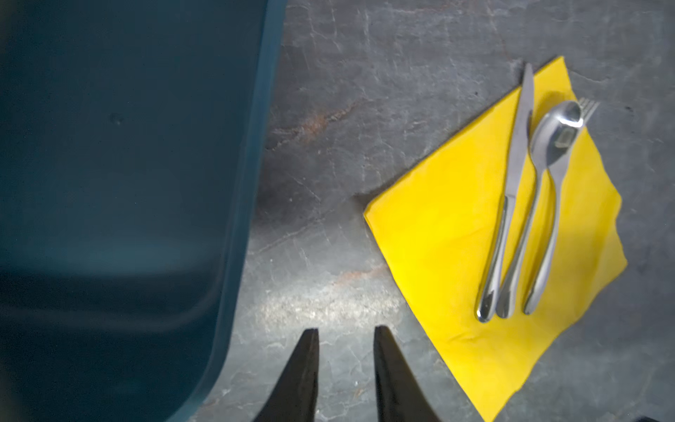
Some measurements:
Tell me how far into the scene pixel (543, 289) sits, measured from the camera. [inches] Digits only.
7.9
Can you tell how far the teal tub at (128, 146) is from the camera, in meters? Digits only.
0.131
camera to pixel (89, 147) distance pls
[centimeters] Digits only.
12.6
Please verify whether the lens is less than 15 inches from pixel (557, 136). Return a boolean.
True
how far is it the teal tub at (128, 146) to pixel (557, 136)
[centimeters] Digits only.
27.9
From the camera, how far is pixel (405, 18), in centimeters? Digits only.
15.6
